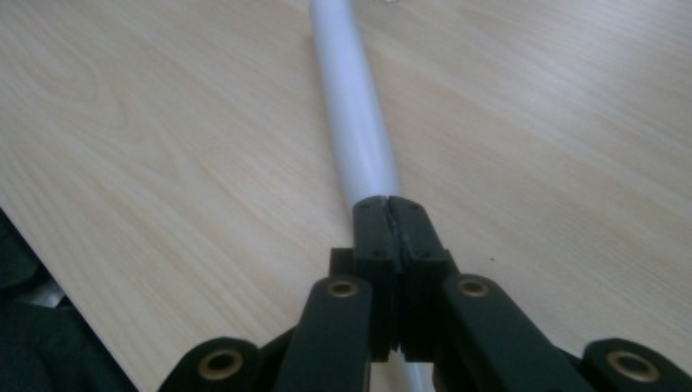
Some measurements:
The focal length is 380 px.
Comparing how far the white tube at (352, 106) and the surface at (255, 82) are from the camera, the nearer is the white tube at (352, 106).
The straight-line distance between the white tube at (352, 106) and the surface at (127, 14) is 0.178 m.
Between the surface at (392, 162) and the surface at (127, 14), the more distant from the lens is the surface at (127, 14).
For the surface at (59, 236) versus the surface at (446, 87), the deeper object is the surface at (446, 87).
